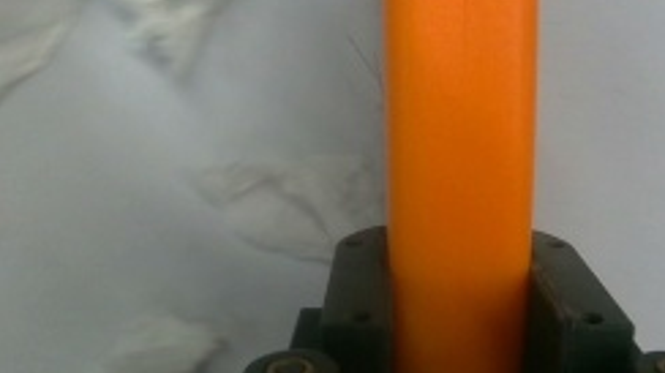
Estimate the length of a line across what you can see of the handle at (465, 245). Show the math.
Physical size ≈ 2.1 cm
Edges: (388, 245), (530, 245)
Size in the image = 530 − 388 = 142 px
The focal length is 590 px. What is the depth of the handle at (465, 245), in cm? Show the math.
Distance = focal length × physical size / size in the image = 590 × 2.1 / 142 = 8.7 cm
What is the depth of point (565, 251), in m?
0.098
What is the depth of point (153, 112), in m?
0.156
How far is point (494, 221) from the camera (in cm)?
8.7
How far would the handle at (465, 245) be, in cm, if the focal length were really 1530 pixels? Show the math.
Distance = focal length × physical size / size in the image = 1530 × 2.1 / 142 = 22.6 cm
